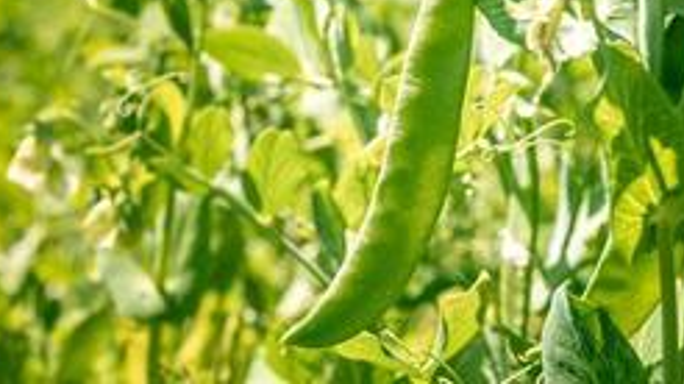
Looking through the camera, the leaf at pixel (638, 143) is about 18.7 inches away.
Looking through the camera, the point at (404, 179) is about 19.6 inches away.
In this photo, of the green pea pod at pixel (407, 162) and the point at (118, 212), the one closer to the camera is the green pea pod at pixel (407, 162).
Between the point at (209, 54) and the point at (446, 62), the nearer to the camera turns out to be the point at (446, 62).
